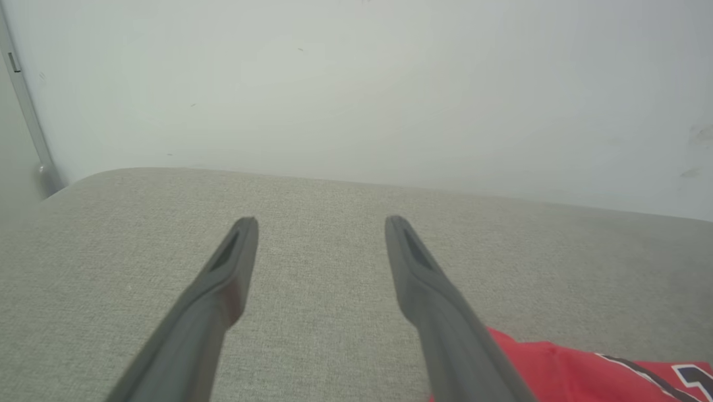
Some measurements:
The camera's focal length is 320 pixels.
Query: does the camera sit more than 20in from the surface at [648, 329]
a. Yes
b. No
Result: b.
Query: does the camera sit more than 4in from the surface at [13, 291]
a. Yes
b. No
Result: a.
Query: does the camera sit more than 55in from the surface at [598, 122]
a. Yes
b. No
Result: b.
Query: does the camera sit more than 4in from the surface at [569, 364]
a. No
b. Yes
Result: b.
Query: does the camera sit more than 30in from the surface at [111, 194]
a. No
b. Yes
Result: a.
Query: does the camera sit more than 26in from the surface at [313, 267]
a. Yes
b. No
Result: b.
